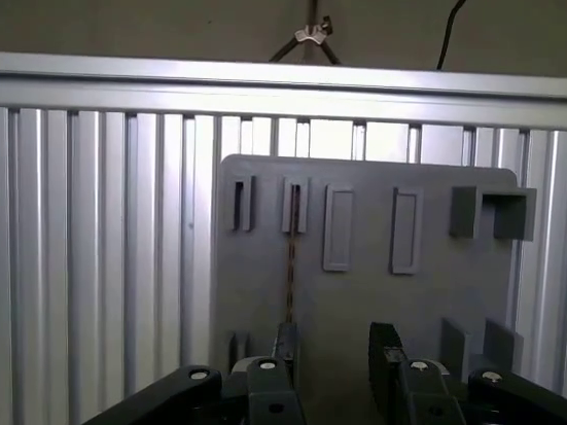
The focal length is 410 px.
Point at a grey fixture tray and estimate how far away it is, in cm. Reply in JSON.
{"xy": [405, 245], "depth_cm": 27.7}
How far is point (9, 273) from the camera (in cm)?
28.4
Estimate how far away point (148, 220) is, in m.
0.28
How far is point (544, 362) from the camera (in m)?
0.30
